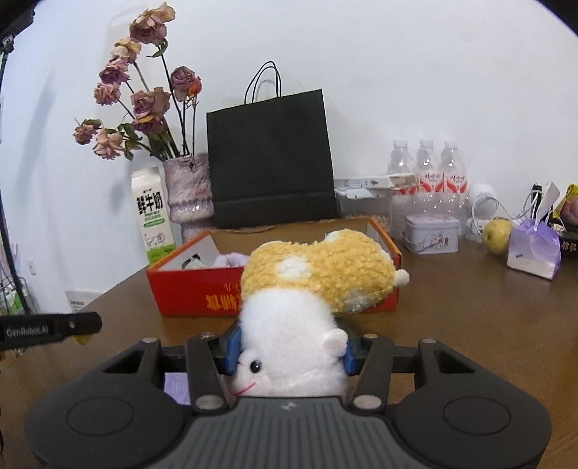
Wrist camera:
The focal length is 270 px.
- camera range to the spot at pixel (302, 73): 508 millimeters
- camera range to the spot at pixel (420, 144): 499 millimeters
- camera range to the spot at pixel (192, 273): 314 millimeters
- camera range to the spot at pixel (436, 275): 374 millimeters
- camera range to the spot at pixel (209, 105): 570 millimeters
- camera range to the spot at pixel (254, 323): 115 millimeters
